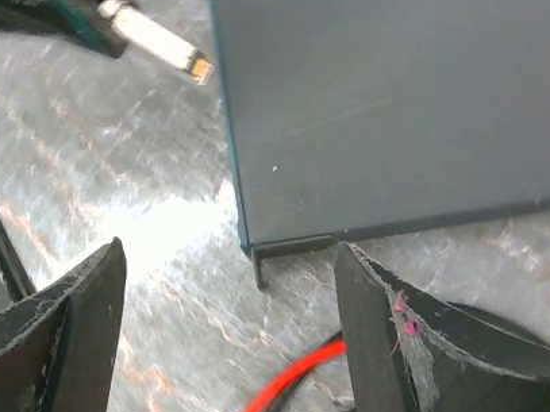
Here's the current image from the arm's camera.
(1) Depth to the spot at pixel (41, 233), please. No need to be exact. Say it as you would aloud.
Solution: thirty-one centimetres
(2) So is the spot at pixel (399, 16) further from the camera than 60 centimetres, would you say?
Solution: nope
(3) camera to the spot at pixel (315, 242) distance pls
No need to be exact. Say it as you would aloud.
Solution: twenty-seven centimetres
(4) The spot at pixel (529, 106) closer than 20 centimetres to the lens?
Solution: nope
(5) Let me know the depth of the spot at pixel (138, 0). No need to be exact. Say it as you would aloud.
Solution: thirty-four centimetres
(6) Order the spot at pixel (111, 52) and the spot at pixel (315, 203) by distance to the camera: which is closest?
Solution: the spot at pixel (111, 52)
